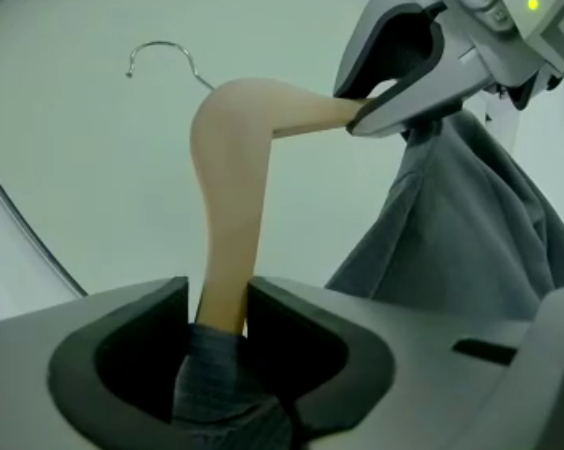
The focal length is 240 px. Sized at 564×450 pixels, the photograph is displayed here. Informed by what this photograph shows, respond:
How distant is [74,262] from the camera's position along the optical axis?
1.483 feet

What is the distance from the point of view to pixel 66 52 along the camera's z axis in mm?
423

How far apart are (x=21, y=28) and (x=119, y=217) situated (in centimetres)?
83.6

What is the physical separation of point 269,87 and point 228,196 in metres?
0.077

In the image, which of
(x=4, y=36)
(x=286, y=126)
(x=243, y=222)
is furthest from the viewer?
(x=4, y=36)

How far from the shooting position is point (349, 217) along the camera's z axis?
703mm

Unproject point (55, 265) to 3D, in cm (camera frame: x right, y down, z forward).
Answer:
(-51.4, 13.3, 42.7)

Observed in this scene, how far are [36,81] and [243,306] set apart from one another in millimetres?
867

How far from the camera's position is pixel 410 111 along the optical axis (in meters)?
0.136

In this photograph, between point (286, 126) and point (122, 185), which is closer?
point (286, 126)

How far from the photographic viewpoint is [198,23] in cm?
58.7

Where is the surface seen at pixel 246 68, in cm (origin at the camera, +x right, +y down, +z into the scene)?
(-9.0, -47.9, 63.9)

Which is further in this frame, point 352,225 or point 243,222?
point 352,225

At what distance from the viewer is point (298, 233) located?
2.132 ft

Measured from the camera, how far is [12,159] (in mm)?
376

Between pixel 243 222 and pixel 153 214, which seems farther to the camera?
pixel 153 214

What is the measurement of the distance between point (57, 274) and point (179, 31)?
2.632 feet

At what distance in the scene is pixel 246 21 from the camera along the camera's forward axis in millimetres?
651

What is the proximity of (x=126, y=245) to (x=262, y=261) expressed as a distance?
333 millimetres

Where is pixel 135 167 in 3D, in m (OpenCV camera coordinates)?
(-0.359, -0.130, 0.515)

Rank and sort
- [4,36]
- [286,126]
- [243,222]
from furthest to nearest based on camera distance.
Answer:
[4,36]
[286,126]
[243,222]

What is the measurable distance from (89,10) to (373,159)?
111.4cm

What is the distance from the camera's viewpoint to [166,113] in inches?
21.49
